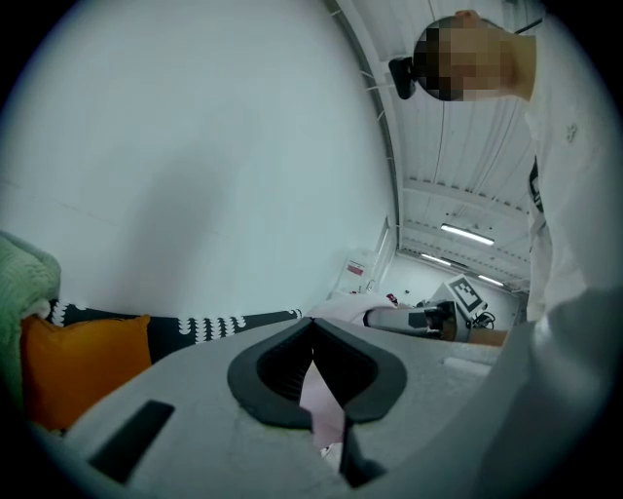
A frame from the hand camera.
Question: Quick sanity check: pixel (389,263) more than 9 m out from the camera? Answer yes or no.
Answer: No

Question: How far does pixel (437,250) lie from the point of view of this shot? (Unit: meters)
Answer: 4.713 m

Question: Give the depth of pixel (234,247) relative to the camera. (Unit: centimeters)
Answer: 56.7 cm

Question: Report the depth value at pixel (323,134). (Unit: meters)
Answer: 0.766 m

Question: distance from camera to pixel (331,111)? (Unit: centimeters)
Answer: 74.9 cm

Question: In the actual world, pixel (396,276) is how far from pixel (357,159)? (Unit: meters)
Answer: 5.982 m

